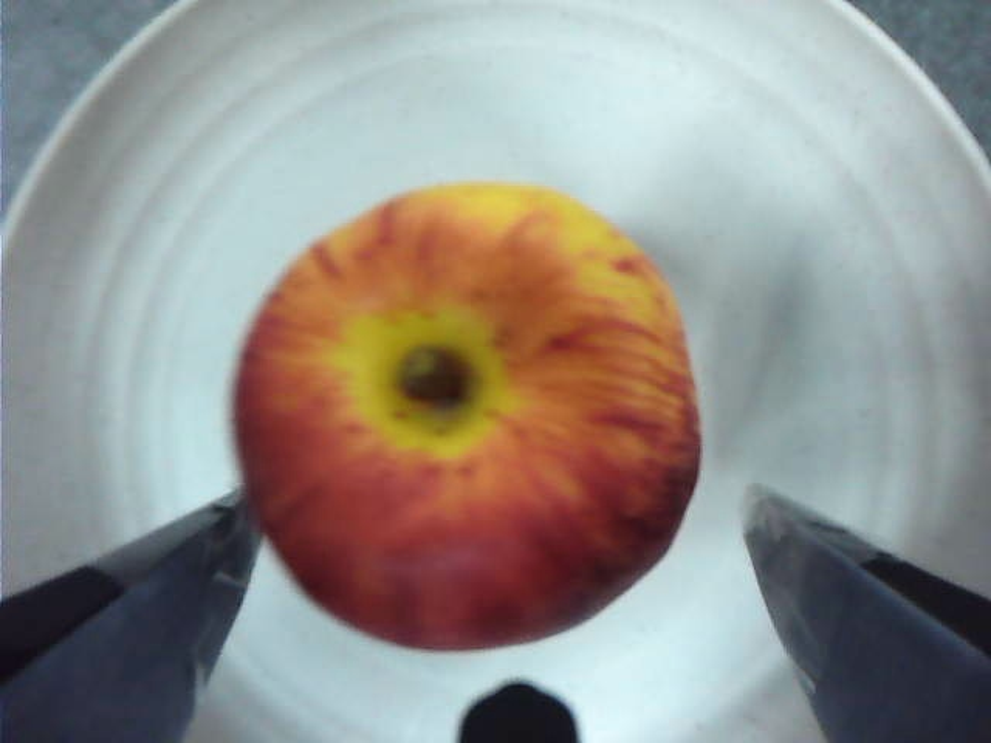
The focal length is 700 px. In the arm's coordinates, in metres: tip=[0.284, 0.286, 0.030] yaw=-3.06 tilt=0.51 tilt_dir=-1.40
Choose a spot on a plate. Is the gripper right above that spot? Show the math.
Plate: at (799, 181)
Going straight down, the gripper lands at: (507, 504)
Gap right in the picture ≈ 0.065 m
Gap up in the picture ≈ 0.072 m
Picture right, in the arm's axes = (cos(yaw), sin(yaw)) = (cos(-3.06), sin(-3.06)) = (-0.997, -0.082)
Picture up, in the arm's axes = (-sin(yaw), cos(yaw)) = (0.082, -0.997)
Move = gap right · picture right + gap up · picture up = 0.065 · (-0.997, -0.082) + 0.072 · (0.082, -0.997) = (-0.059, -0.077) m
New position = tip + move = (0.284, 0.286) + (-0.059, -0.077) = (0.225, 0.209) m
Length of the move = √((-0.059)² + (-0.077)²) = 0.097 m
Lined up (within 0.02 m)? 0.097 ≥ 0.02, so no
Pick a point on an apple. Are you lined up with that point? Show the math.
Apple: at (466, 414)
Going straight down, the gripper lands at: (507, 504)
Gap right in the picture ≈ -0.004 m
Gap up in the picture ≈ 0.014 m
Picture right, in the arm's axes = (cos(yaw), sin(yaw)) = (cos(-3.06), sin(-3.06)) = (-0.997, -0.082)
Picture up, in the arm's axes = (-sin(yaw), cos(yaw)) = (0.082, -0.997)
Move = gap right · picture right + gap up · picture up = -0.004 · (-0.997, -0.082) + 0.014 · (0.082, -0.997) = (0.005, -0.014) m
New position = tip + move = (0.284, 0.286) + (0.005, -0.014) = (0.289, 0.272) m
Length of the move = √(0.005² + (-0.014)²) = 0.015 m
Lined up (within 0.02 m)? 0.015 < 0.02, so yes
